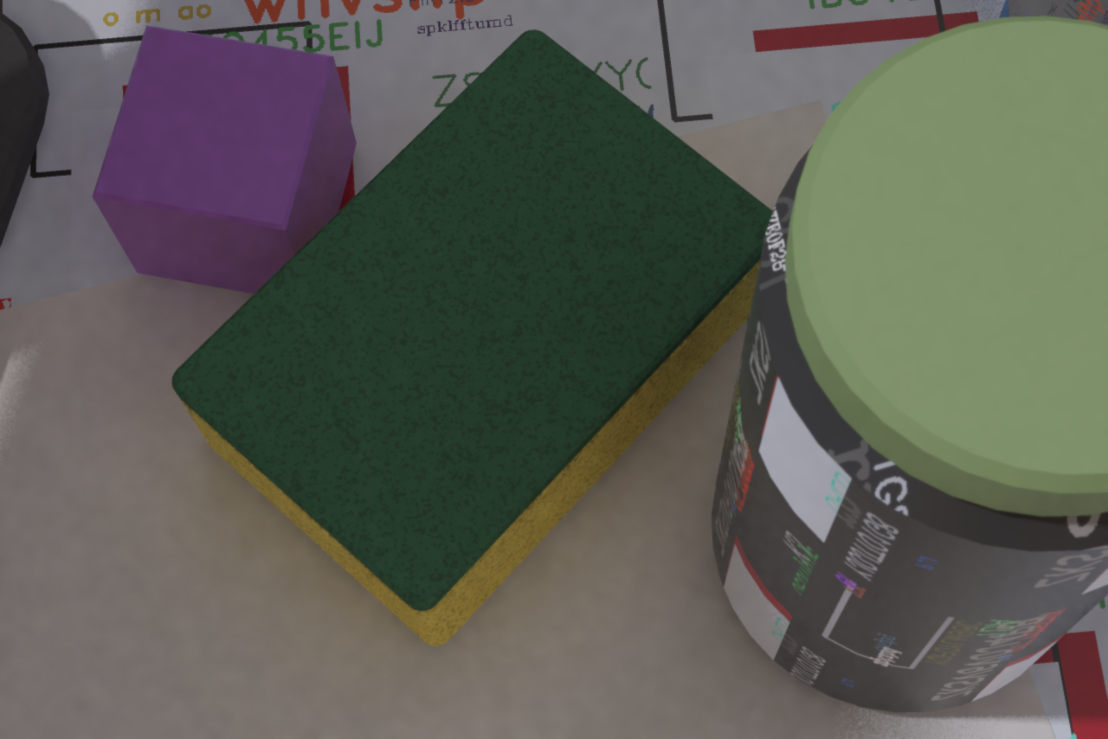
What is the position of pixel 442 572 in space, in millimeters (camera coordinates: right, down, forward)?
(-21, 39, 358)

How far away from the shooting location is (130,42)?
44.6 cm

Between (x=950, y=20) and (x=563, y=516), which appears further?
(x=950, y=20)

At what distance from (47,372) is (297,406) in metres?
0.078

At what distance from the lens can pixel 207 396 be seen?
1.219 ft

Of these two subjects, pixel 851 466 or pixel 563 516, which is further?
pixel 563 516

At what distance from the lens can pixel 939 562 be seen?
27.4 centimetres

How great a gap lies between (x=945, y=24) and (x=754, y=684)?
0.545 feet

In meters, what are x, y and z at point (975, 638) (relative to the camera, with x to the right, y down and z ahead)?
(0.071, 0.045, 0.313)

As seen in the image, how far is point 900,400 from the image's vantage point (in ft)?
0.809

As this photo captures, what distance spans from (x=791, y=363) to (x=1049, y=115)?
0.050 metres

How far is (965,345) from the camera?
0.249 metres

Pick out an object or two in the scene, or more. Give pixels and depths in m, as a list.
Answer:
- sponge (479, 332): 0.375 m

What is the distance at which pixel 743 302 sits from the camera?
15.72 inches

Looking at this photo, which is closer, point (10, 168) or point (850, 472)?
point (850, 472)

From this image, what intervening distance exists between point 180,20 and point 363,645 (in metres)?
0.161

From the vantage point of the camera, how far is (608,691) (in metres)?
0.388

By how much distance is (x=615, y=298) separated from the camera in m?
0.377
